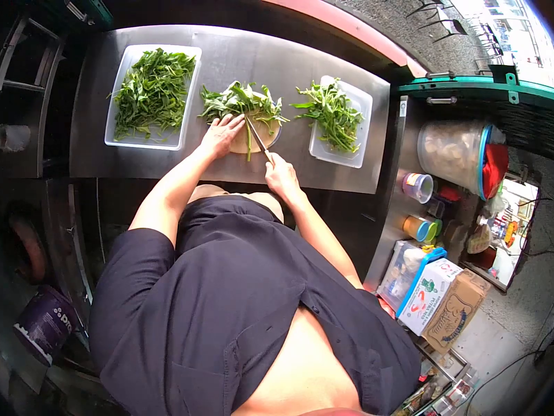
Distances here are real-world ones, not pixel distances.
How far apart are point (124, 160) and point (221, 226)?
1.656 feet

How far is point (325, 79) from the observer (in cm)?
71.1

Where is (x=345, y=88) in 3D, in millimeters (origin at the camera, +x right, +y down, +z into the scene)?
(296, -506, 767)

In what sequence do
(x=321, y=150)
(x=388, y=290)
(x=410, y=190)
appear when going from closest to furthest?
(x=321, y=150)
(x=410, y=190)
(x=388, y=290)

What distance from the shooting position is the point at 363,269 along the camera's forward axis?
119.9 cm

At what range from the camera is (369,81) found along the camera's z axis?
2.584 ft

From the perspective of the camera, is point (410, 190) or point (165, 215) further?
point (410, 190)

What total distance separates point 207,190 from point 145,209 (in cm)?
34.4

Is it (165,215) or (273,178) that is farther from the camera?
(273,178)

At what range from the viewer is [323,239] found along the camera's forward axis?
0.482m

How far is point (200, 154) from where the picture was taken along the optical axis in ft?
1.673

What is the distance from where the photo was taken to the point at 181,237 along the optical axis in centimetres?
44.2

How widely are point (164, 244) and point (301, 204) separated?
32.4 cm

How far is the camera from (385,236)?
1083 millimetres

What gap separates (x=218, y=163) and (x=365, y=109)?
0.680 m

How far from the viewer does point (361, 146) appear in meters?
0.873

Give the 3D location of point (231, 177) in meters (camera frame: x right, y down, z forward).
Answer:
(-0.165, -0.111, 0.760)

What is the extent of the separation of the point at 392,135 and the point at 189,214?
1010 millimetres

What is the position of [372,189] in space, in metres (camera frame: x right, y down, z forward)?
(0.496, -0.097, 1.032)

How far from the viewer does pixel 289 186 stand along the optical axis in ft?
1.737

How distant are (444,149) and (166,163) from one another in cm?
121.2

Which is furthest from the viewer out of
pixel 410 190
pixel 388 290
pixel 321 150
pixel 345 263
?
pixel 388 290

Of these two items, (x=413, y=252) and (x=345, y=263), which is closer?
(x=345, y=263)
